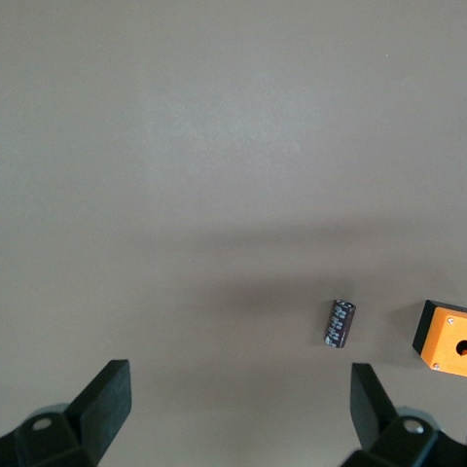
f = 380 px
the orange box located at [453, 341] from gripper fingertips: 16.6 inches
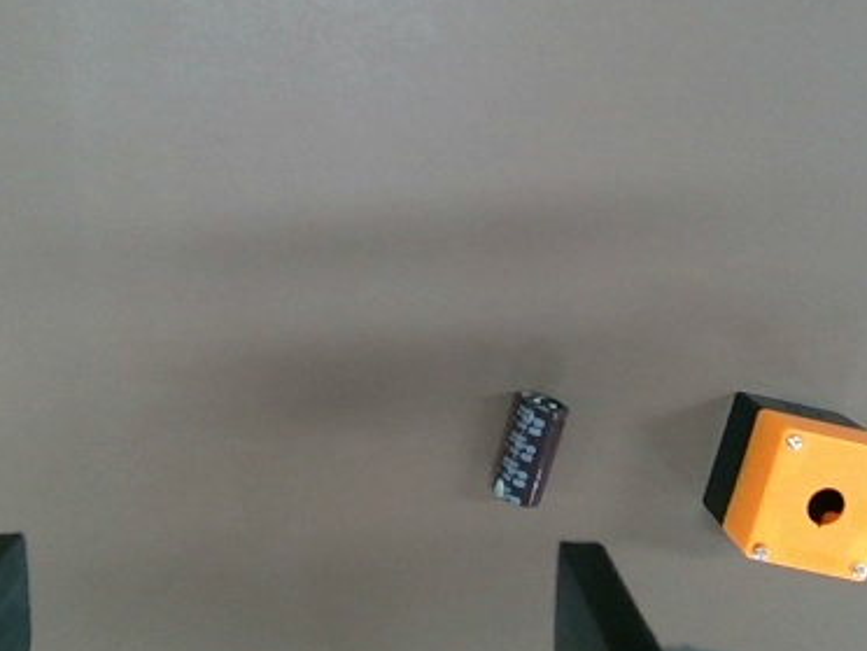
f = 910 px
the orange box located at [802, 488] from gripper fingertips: 16.6 inches
